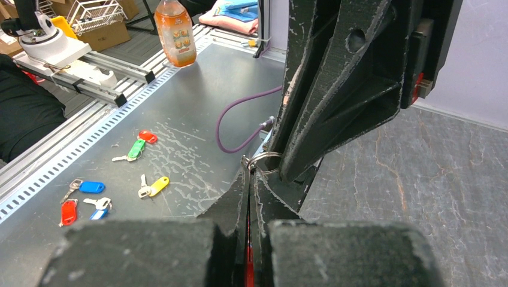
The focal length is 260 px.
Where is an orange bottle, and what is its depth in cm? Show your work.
Pixel: (175, 33)
Endpoints: (159, 36), (192, 28)
Span in the image = √((192 - 159)² + (36 - 28)²) = 34 px
Actual span ≈ 9.0 cm
Depth = focal length · actual span / span in the image = 260 · 9.0 / 34 = 68.8 cm
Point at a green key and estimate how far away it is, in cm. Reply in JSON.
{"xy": [136, 148], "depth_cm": 55.9}
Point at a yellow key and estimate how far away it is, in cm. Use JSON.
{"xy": [157, 186], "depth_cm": 50.1}
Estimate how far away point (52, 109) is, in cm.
72.8
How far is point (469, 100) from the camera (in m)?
0.631
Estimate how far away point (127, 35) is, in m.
2.334
